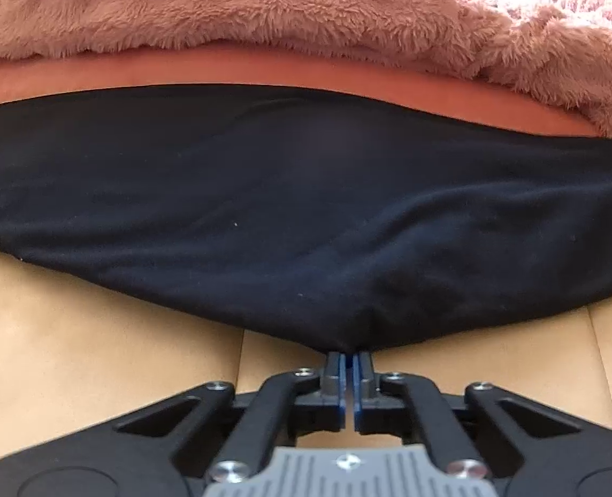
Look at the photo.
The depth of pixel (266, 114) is 28.2 cm.
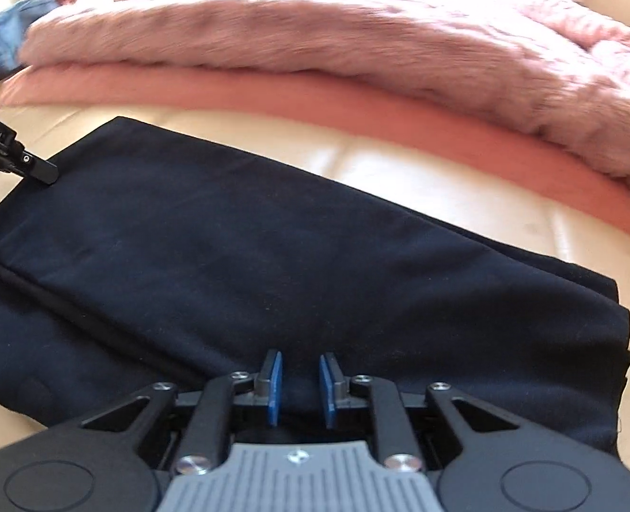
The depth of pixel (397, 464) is 5.5 cm.
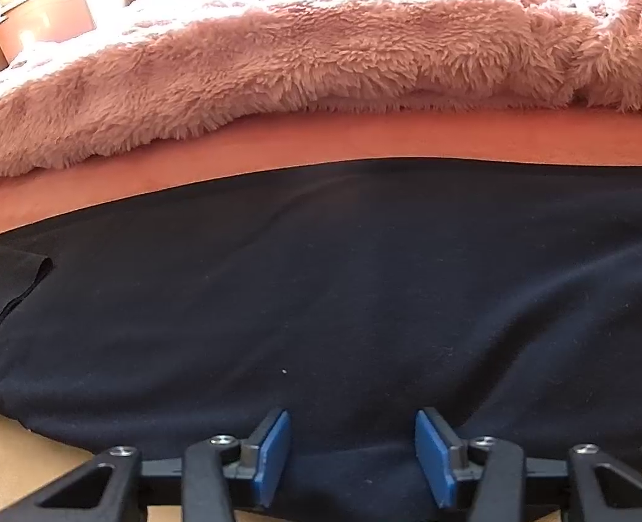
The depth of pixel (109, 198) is 35.0 cm.
